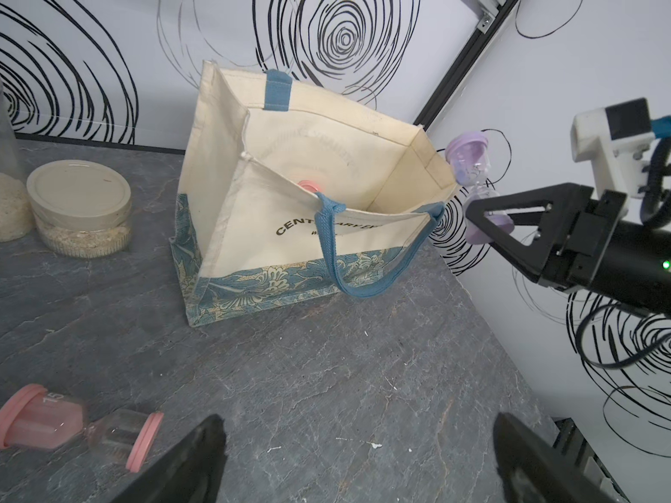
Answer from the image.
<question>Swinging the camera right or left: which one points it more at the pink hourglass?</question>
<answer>left</answer>
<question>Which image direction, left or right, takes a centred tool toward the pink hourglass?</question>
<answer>left</answer>
